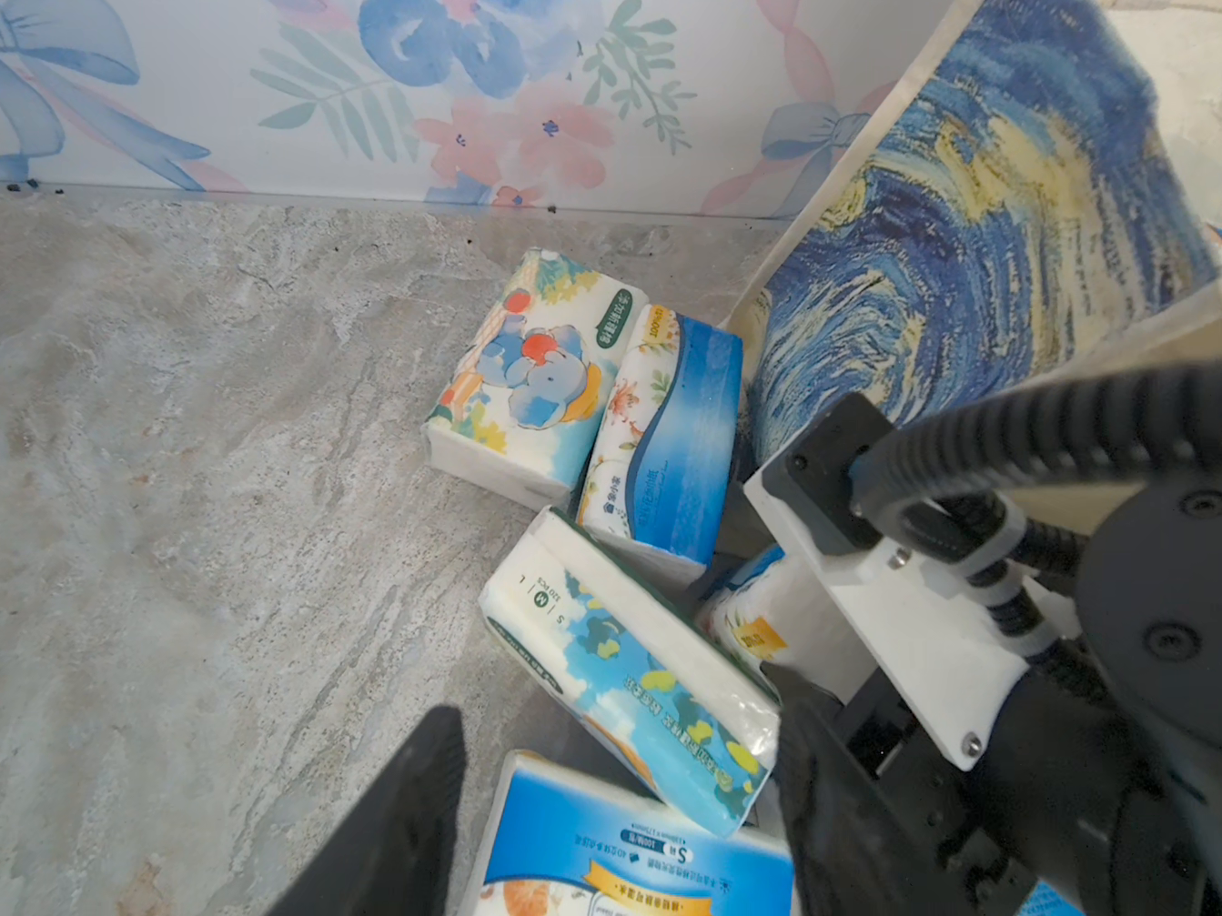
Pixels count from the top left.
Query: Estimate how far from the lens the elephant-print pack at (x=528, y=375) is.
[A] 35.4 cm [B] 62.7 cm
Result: [A]
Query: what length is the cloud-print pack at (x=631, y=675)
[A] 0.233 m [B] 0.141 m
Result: [B]
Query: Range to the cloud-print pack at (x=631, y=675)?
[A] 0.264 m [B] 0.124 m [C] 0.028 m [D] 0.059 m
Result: [A]
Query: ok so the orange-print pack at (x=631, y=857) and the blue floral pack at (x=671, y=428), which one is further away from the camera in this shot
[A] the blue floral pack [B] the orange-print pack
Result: [A]
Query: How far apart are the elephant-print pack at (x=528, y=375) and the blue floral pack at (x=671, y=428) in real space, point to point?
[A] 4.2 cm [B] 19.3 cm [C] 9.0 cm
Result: [C]
